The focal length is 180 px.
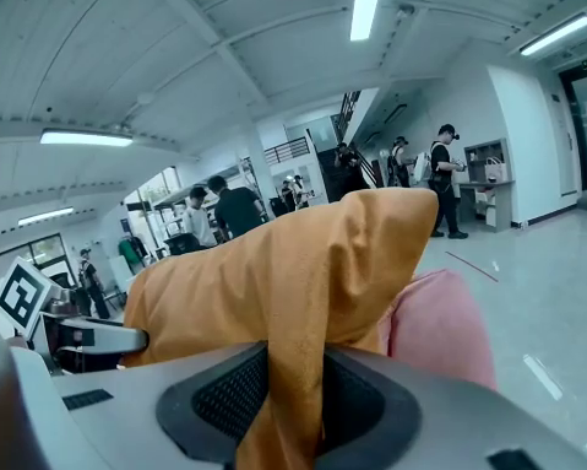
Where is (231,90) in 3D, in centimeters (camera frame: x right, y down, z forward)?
(-87.0, -204.8, 220.5)

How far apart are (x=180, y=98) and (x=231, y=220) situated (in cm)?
191.2

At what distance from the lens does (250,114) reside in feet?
9.194

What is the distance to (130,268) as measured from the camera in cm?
418.5

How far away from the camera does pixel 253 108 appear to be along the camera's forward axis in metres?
2.756

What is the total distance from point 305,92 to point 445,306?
3397 mm

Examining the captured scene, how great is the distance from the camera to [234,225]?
176.7 centimetres

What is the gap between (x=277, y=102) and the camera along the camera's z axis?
270.2cm

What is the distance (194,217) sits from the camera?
229.7cm

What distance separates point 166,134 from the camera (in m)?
2.621

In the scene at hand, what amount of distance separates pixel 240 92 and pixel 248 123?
0.548 meters

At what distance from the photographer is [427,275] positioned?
0.853ft

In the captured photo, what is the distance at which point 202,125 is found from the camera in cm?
286.2

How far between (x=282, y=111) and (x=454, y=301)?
339.1 cm

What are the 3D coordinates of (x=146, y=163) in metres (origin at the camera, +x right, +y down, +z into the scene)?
(-3.018, -1.520, 3.149)

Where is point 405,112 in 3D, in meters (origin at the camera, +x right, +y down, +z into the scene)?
(2.697, -3.046, 3.727)
